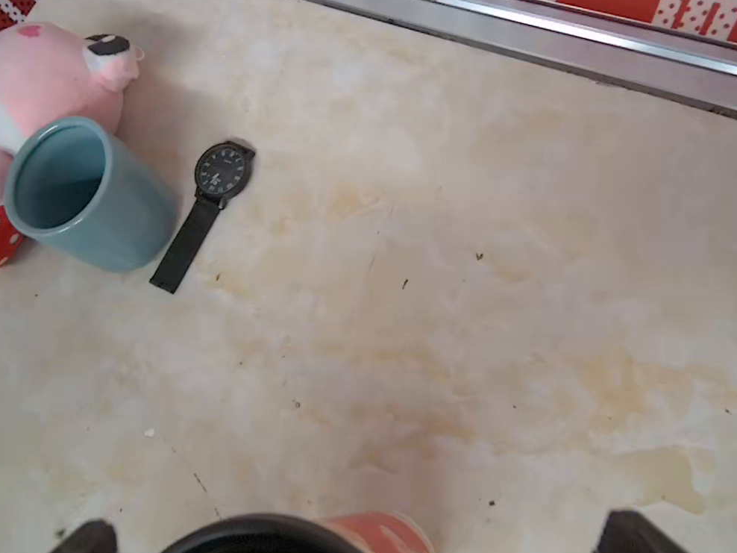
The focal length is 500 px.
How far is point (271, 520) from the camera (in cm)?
12.4
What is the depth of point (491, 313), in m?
0.296
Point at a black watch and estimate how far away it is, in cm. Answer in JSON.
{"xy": [224, 166], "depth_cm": 36.1}
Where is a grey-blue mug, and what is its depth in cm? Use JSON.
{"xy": [99, 207], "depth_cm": 29.4}
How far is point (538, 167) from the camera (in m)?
0.315
